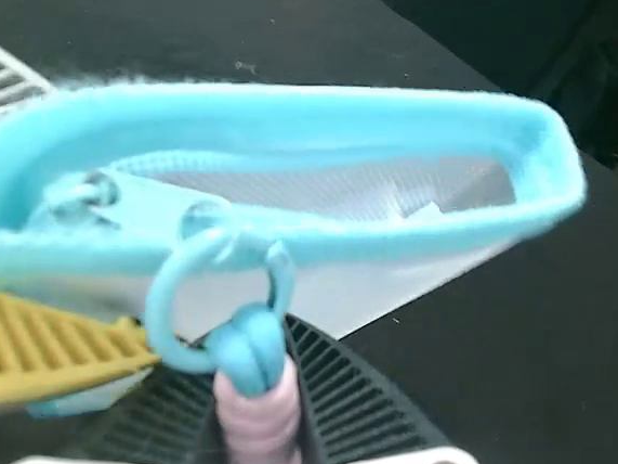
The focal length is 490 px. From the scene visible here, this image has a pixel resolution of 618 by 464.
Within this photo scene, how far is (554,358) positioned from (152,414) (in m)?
0.28

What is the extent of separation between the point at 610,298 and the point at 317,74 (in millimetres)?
267

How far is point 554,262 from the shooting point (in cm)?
34.0

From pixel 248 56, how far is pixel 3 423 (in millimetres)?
291

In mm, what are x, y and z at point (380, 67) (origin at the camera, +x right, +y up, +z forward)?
(59, 135, 406)

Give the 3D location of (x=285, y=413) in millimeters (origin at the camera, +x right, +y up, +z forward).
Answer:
(-5, -37, 98)

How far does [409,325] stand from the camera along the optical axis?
297 mm

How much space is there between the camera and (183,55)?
37.3 cm

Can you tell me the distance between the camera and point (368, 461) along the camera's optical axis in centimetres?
8.3

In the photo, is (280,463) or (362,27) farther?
(362,27)

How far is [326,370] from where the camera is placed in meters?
0.11

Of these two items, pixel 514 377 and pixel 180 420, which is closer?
pixel 180 420

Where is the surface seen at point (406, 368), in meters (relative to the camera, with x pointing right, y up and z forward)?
(0.057, -0.079, 0.283)

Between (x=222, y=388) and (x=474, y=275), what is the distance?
259 millimetres

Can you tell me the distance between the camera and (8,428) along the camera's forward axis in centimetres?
23.2

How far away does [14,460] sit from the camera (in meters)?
0.23

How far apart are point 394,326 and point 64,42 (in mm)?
308

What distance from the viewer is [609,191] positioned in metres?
0.38

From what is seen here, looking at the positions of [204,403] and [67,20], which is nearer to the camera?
[204,403]

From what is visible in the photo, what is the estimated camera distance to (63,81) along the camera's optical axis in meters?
0.34

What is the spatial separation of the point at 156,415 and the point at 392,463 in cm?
4.4

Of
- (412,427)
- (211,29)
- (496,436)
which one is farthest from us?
(211,29)

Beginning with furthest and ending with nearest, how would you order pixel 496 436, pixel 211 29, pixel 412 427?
pixel 211 29, pixel 496 436, pixel 412 427
